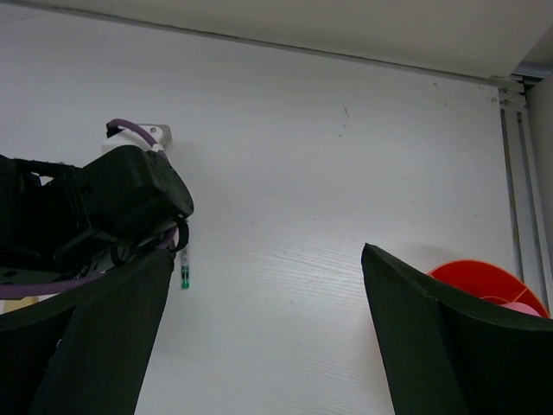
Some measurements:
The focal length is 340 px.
For the log: distance between the spot at pixel (29, 250) and the spot at pixel (213, 68)?
A. 221.7 centimetres
B. 471.1 centimetres
C. 104.4 centimetres
D. 49.1 centimetres
D.
Can you tell how far the spot at pixel (129, 126) is from the camera?
A. 15.5 centimetres
B. 32.6 centimetres
C. 3.5 centimetres
D. 7.3 centimetres
B.
Quick one: depth of the spot at pixel (264, 183)?
A. 171.4 centimetres
B. 93.0 centimetres
C. 50.5 centimetres
D. 315.7 centimetres
C.
which is nearer, the spot at pixel (384, 386) or the spot at pixel (213, 68)
A. the spot at pixel (213, 68)
B. the spot at pixel (384, 386)
B.
Work out whether the spot at pixel (29, 250) or the spot at pixel (536, 269) is the more distant one.
A. the spot at pixel (29, 250)
B. the spot at pixel (536, 269)
B.
